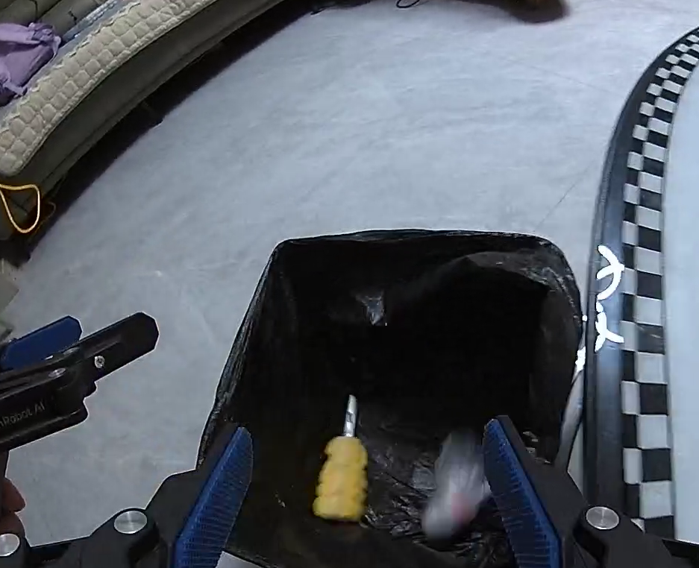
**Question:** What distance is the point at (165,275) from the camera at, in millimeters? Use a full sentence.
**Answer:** The range from the camera to the point at (165,275) is 941 millimeters.

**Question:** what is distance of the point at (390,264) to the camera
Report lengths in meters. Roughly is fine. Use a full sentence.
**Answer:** Along the camera's viewing axis, the point at (390,264) is 0.50 meters out.

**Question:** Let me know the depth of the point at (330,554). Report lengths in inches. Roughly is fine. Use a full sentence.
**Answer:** In camera coordinates, the point at (330,554) has a depth of 15 inches.

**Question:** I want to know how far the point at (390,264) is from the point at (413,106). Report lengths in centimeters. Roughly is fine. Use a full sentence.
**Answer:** The vector from the point at (390,264) to the point at (413,106) has a length of 62 centimeters.

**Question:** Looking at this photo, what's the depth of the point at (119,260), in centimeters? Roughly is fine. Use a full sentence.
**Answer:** The point at (119,260) appears at a camera distance of 104 centimeters.

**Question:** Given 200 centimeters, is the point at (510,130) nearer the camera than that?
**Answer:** Yes

